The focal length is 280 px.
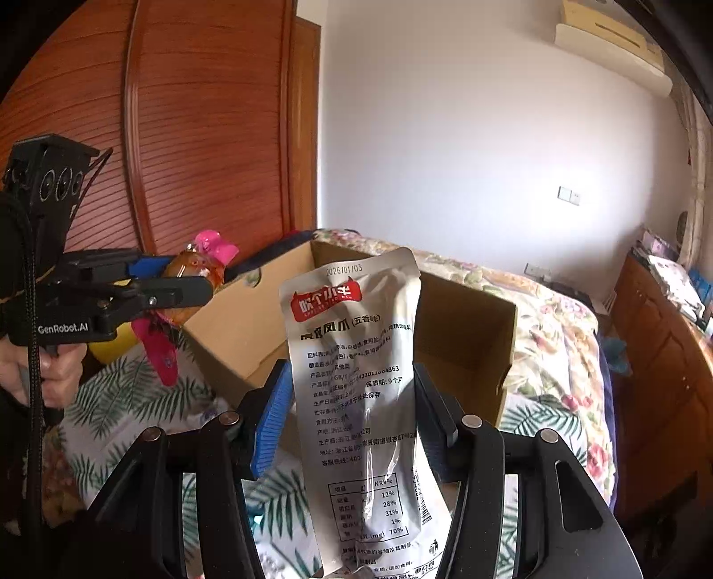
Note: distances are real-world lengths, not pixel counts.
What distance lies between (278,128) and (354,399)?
1231 mm

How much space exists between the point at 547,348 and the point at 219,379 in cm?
93.9

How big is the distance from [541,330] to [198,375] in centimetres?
102.4

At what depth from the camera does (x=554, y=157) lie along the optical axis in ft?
3.944

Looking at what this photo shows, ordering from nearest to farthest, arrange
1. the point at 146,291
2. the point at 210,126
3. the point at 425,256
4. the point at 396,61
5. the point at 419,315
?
1. the point at 146,291
2. the point at 419,315
3. the point at 210,126
4. the point at 425,256
5. the point at 396,61

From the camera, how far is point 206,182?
82.6 cm

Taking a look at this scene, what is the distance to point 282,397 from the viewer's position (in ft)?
0.310

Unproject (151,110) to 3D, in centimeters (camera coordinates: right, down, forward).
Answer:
(-60.2, -56.1, 52.2)

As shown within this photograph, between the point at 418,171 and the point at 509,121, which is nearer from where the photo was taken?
the point at 509,121

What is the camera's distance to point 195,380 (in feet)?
1.050

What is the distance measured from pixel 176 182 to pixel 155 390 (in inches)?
28.56

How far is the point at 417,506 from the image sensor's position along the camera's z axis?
8.3cm

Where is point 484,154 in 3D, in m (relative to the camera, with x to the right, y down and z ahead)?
(0.871, -0.910, 1.453)

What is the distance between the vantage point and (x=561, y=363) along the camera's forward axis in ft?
2.224

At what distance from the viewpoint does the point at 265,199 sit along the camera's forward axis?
3.643ft

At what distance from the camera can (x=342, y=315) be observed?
0.123 meters

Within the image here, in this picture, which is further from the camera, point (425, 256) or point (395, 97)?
point (395, 97)

